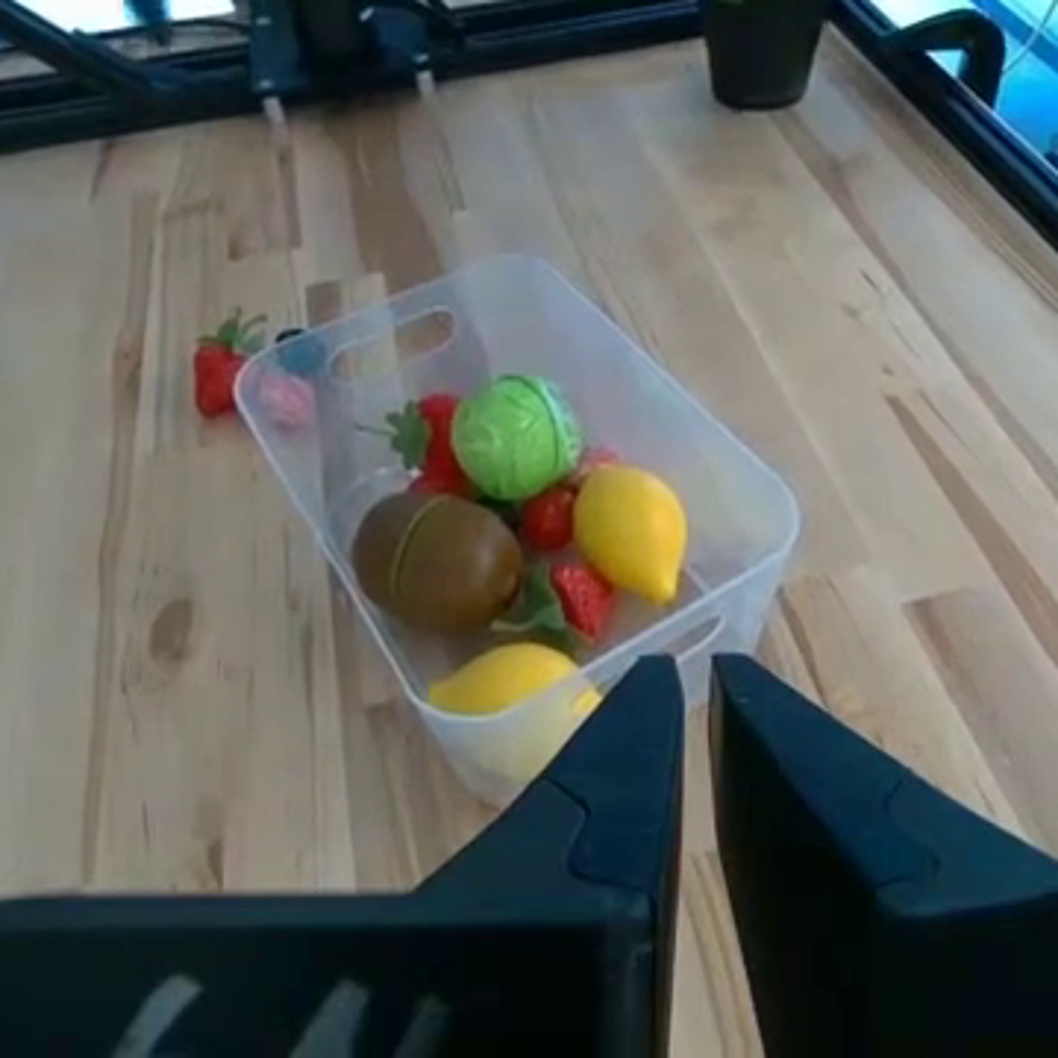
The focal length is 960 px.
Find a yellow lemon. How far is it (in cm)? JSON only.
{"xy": [630, 512], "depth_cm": 32.9}
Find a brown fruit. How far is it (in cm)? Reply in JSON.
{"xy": [433, 548], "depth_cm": 35.3}
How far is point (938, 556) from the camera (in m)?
0.401
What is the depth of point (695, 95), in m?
0.662
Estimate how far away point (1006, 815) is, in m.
0.330
